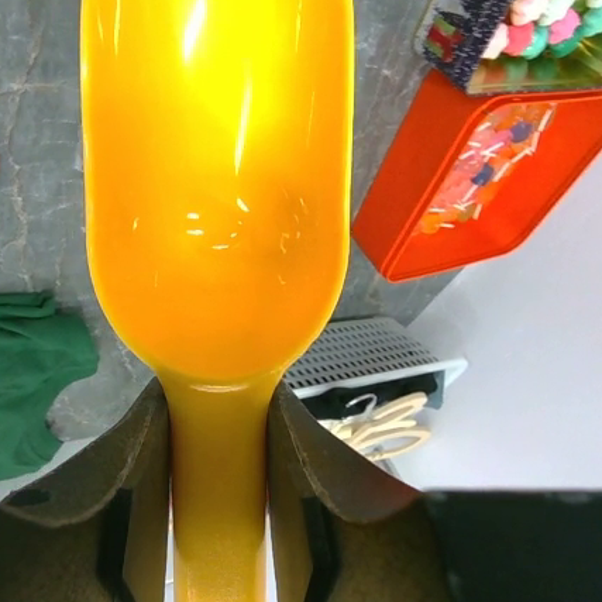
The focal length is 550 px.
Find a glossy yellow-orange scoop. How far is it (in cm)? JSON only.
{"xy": [216, 69], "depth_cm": 10.3}
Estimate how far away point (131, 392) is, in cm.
57.8
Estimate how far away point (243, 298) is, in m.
0.114
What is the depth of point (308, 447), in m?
0.094
